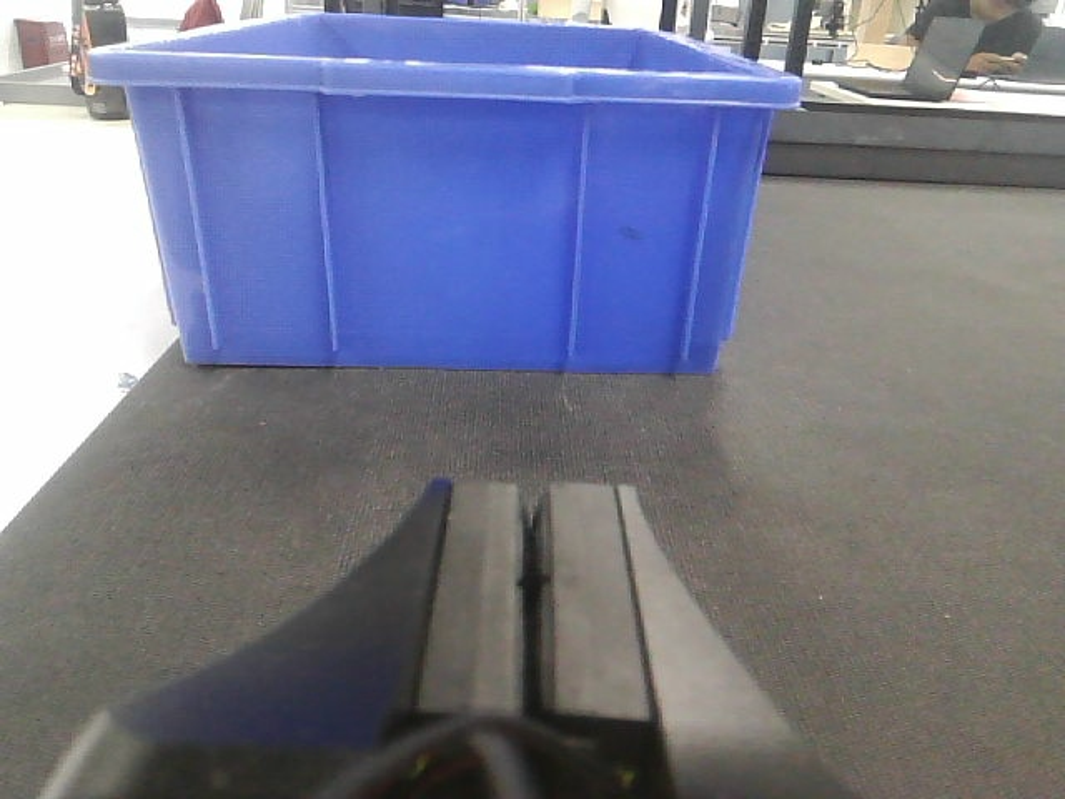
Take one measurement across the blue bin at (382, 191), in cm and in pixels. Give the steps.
Real size ≈ 32.0 cm
Opposite edges: (148, 187), (755, 198)
Size in pixels = √((755 − 148)² + (198 − 187)²) = 607 px
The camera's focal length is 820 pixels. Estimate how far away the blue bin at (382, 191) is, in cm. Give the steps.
Depth = focal length × real size / size in pixels = 820 × 32.0 / 607 = 43.2 cm
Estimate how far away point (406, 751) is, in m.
0.062
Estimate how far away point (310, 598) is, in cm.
29.8
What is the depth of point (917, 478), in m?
0.398
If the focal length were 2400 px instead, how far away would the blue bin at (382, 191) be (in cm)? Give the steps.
Depth = focal length × real size / size in pixels = 2400 × 32.0 / 607 = 126.5 cm
